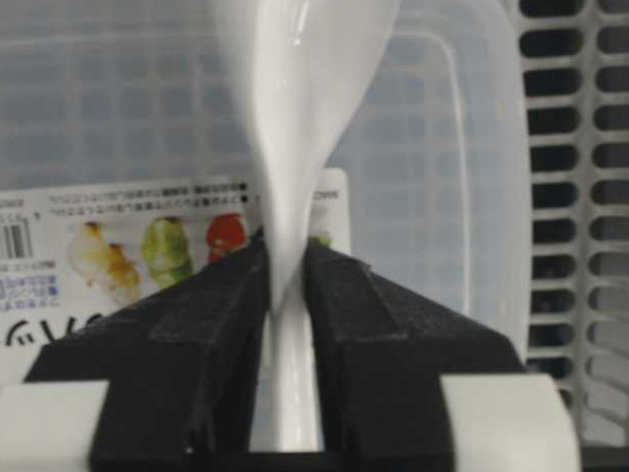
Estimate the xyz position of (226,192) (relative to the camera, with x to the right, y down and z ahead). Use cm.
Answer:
(-2.3, -1.1, 16.8)

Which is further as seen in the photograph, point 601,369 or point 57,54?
point 601,369

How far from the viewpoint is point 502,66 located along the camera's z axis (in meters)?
0.168

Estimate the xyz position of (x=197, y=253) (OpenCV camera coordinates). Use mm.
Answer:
(-31, 5, 170)

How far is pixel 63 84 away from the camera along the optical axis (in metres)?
0.159

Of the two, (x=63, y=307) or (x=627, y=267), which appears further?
(x=627, y=267)

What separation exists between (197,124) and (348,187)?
0.043 meters

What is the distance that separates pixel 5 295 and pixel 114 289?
28 mm

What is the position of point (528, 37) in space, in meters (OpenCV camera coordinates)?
(0.082, -0.077, 0.249)

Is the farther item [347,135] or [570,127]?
[570,127]

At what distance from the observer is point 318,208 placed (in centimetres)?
17.1

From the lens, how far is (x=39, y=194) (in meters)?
0.163

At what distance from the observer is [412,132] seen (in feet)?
0.565

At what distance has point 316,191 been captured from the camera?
0.170m

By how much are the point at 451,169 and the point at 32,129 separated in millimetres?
109

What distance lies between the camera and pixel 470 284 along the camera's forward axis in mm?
181

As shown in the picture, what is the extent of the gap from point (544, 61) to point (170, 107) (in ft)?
0.504

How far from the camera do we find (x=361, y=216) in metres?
0.176

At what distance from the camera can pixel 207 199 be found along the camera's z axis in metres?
0.167
